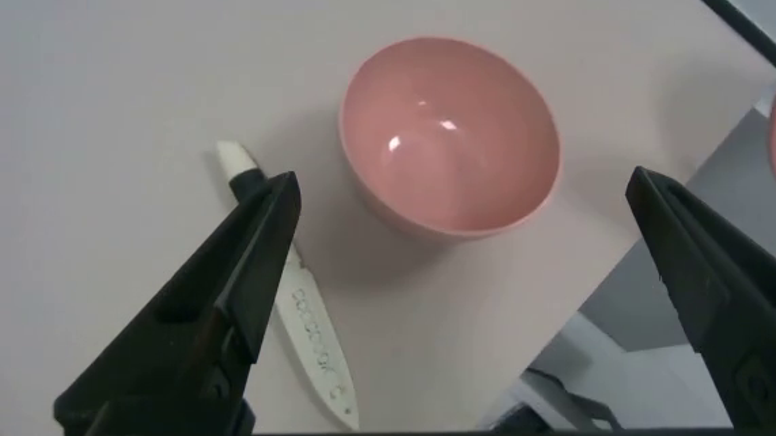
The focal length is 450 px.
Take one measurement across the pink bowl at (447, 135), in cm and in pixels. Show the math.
Actual size: about 15.4 cm
Edge pixels: (401, 42), (496, 231)
Size in pixels = sqrt((496 - 401)^2 + (231 - 42)^2) = 212 px
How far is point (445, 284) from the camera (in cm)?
32.6
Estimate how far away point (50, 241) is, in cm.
27.1
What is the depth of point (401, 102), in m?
0.35
